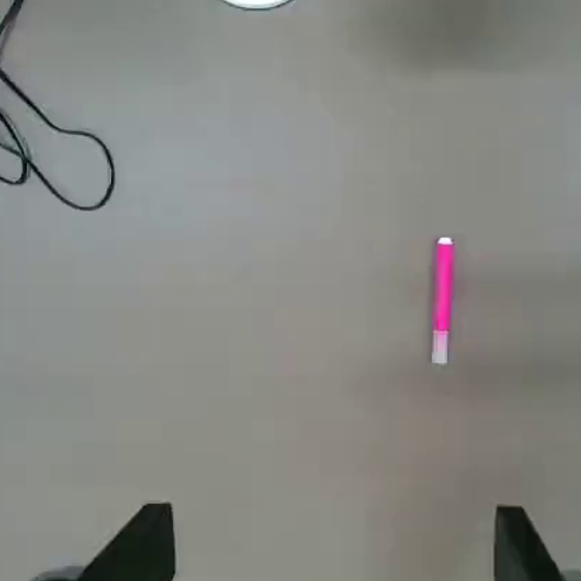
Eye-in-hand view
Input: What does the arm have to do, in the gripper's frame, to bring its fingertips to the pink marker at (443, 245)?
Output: Right 80 mm, then up 92 mm, then forward 420 mm
